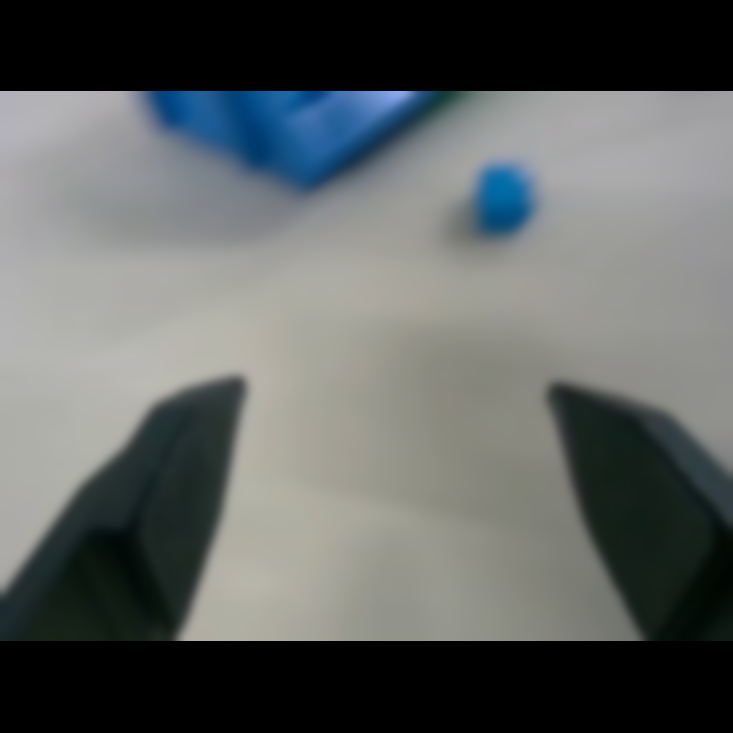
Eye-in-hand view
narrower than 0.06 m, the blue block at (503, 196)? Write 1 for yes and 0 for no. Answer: 1
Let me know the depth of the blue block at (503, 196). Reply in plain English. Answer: Its depth is about 0.192 m.
